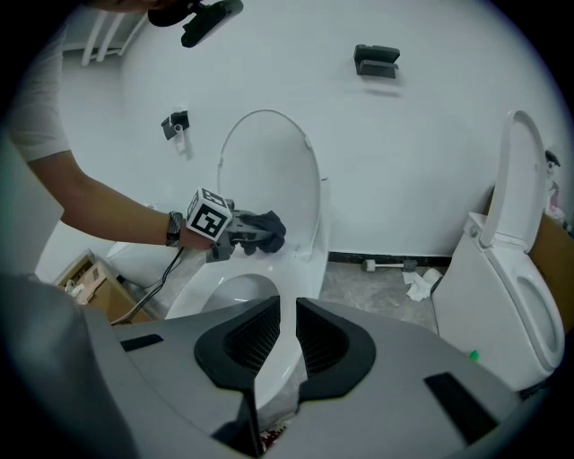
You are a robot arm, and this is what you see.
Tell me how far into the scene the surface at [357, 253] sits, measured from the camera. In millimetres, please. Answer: 787 millimetres
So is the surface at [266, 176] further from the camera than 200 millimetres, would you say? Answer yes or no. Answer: yes
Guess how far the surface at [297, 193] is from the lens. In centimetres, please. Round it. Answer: 36 centimetres
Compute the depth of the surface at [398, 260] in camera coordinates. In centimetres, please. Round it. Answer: 72 centimetres
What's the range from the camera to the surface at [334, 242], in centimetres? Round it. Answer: 80 centimetres
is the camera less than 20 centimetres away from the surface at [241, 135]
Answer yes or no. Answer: no
